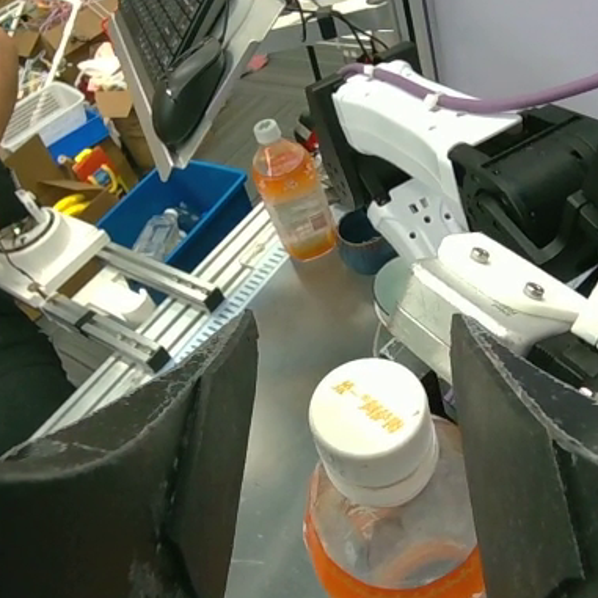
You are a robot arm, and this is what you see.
If this scene were split into depth-ordered layers for compositing, would the layer for the orange bottle at <288, 181> sit below the layer for the white cap at <371, 419>?

yes

If the photo is cropped starting at the upper edge, would the orange bottle at <288, 181> be removed before the white cap at <371, 419>?

yes

Would a line sliding down from the top of the photo reach the white cap at <371, 419> before the orange bottle at <288, 181>?

no

